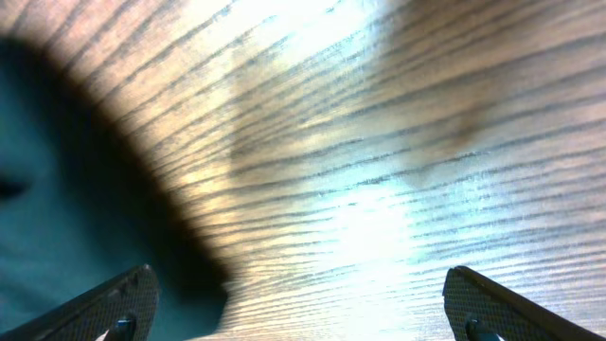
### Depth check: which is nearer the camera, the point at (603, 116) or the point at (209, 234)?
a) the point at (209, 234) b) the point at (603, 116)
b) the point at (603, 116)

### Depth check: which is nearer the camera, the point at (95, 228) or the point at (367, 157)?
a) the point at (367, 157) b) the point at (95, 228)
a) the point at (367, 157)

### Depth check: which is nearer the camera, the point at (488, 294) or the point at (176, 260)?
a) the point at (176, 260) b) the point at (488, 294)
b) the point at (488, 294)

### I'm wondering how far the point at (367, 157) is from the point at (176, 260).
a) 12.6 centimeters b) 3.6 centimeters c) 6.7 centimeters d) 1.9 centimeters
a) 12.6 centimeters

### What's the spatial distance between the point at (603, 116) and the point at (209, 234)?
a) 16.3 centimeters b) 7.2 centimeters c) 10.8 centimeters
a) 16.3 centimeters

